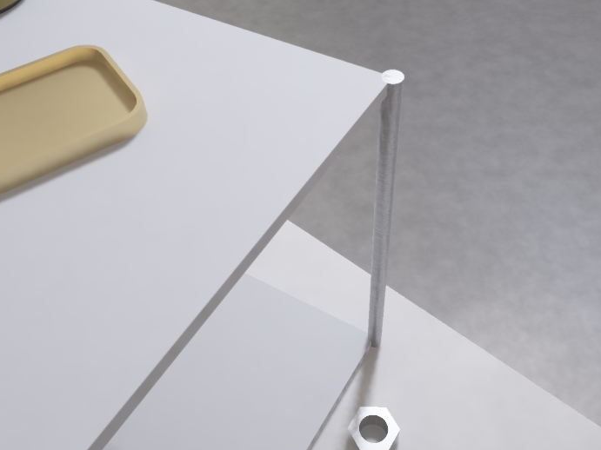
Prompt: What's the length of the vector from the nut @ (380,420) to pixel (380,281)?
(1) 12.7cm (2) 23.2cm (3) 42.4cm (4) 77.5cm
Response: (1)

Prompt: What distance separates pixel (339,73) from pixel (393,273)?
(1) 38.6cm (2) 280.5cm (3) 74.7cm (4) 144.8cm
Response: (4)

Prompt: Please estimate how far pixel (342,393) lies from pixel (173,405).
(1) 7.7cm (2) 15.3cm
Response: (2)

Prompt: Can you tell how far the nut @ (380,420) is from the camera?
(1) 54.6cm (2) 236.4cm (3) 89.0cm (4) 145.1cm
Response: (1)

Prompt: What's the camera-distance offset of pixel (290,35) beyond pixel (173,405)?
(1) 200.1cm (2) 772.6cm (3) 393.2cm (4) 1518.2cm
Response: (1)

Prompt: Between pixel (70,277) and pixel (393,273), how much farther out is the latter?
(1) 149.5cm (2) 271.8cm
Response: (1)

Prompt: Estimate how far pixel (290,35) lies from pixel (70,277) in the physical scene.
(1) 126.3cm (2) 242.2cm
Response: (2)

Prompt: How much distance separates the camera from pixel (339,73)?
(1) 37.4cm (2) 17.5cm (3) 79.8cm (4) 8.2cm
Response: (1)

